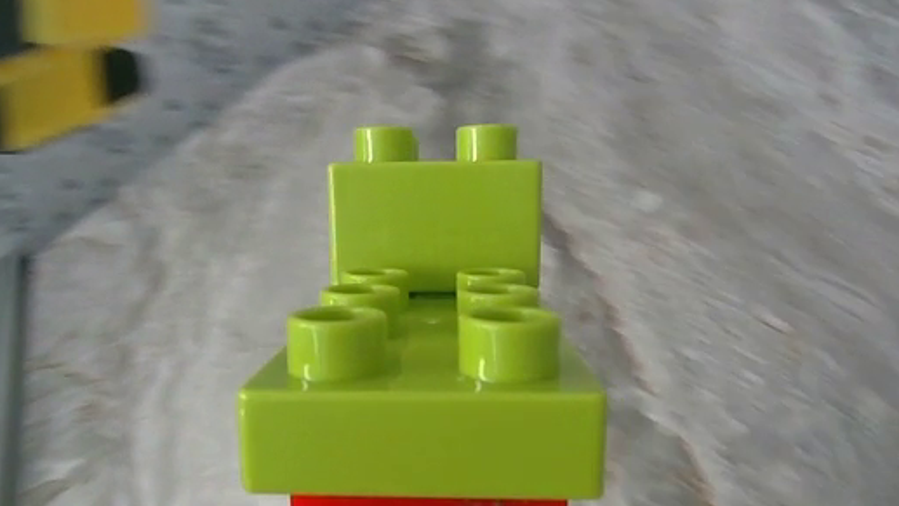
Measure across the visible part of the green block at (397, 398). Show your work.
Real size ≈ 3.4 cm
Opposite edges: (240, 398), (604, 398)
Size in pixels = 604 - 240 = 364 px
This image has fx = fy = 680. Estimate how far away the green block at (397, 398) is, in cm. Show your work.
Distance = focal length * real size / size in pixels = 680 * 3.4 / 364 = 6.4 cm
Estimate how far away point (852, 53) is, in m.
0.287
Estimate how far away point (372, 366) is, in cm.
6.8
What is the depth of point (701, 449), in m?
0.224
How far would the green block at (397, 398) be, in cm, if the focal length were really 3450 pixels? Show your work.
Distance = focal length * real size / size in pixels = 3450 * 3.4 / 364 = 32.2 cm
